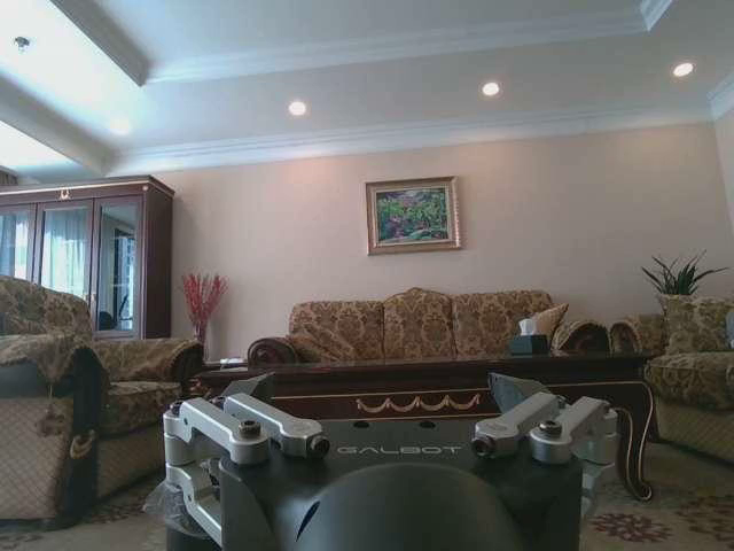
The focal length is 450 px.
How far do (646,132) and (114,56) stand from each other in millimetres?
4212

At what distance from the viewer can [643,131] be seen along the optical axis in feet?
12.66

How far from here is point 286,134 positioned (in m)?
4.14

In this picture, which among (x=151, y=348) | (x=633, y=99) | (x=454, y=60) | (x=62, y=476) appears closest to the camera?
(x=62, y=476)

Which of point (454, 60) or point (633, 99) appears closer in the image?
point (454, 60)

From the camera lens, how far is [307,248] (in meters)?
4.02

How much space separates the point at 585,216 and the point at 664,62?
1.24 m

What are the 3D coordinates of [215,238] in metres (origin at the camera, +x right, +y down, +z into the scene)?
(-1.340, -0.377, 4.125)

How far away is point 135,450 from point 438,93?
10.577 feet

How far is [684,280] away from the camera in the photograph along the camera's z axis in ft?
10.90

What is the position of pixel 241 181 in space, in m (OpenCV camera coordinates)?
(-1.112, -0.906, 4.179)

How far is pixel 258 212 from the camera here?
4.12 meters

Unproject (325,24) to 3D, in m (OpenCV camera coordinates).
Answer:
(-0.234, -1.672, 2.927)

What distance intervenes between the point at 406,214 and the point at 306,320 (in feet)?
4.21

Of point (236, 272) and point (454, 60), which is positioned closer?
point (454, 60)

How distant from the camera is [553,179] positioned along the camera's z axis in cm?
387.6

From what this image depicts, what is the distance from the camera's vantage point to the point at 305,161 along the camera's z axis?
4.14m

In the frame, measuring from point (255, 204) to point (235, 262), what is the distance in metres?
0.56

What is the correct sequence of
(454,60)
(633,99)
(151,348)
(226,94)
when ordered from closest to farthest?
1. (151,348)
2. (454,60)
3. (226,94)
4. (633,99)

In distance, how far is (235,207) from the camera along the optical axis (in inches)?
163.32

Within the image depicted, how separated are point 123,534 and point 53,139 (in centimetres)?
344.5

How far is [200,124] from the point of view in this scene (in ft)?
12.84
